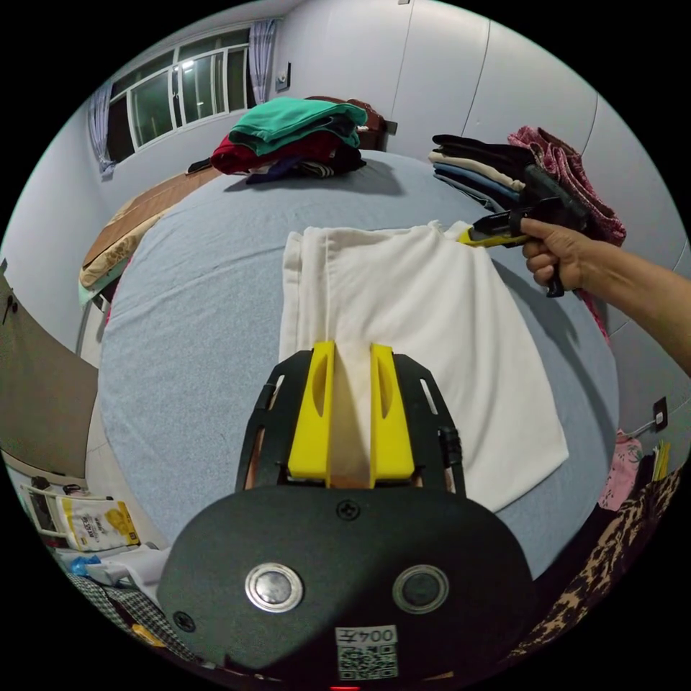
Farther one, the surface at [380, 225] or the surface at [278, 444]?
the surface at [380, 225]
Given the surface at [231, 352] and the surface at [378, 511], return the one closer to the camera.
the surface at [378, 511]
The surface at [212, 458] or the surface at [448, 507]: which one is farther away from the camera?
the surface at [212, 458]
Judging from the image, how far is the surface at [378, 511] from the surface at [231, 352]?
173 mm
